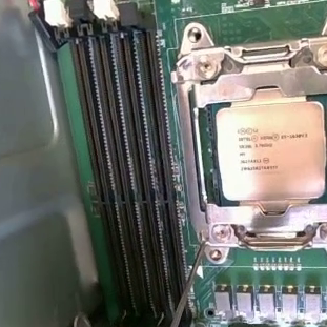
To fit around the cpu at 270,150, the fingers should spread 44 millimetres.
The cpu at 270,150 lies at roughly 167 millimetres from the camera.
